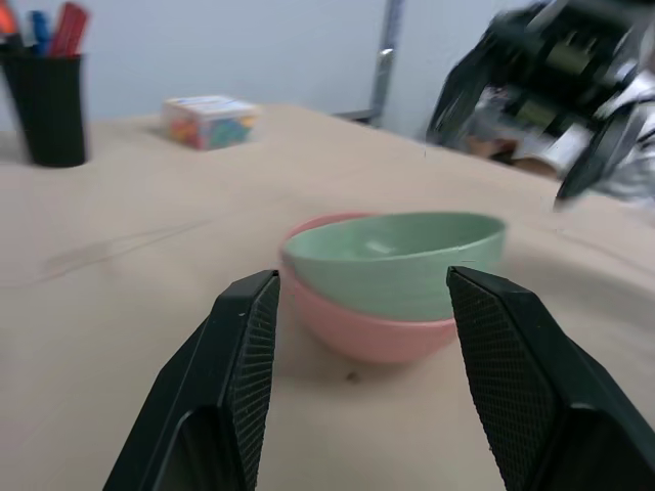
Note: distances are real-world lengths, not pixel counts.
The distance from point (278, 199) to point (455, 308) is 38.5 centimeters.
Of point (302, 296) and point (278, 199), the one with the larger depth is point (278, 199).
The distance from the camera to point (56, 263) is 31.3 centimeters.
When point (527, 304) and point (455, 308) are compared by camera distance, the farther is point (455, 308).
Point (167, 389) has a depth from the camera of 6.2 centimeters.
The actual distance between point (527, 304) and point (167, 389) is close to 6.3 centimeters.
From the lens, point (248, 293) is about 8.0 centimeters away.
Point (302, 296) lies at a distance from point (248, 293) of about 14.0 centimeters.
